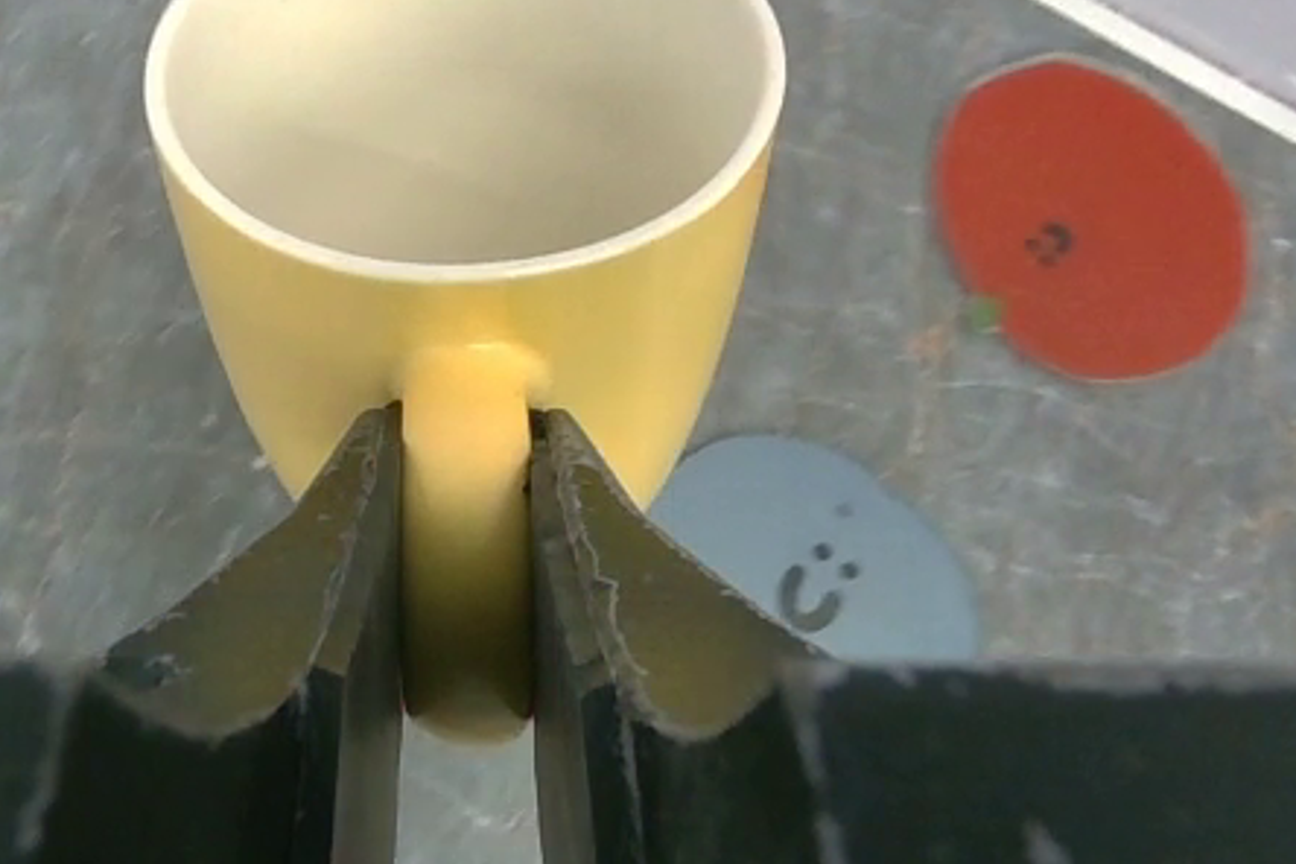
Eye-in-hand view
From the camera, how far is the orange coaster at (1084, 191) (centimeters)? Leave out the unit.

32.0

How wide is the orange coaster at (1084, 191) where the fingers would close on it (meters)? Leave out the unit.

0.085

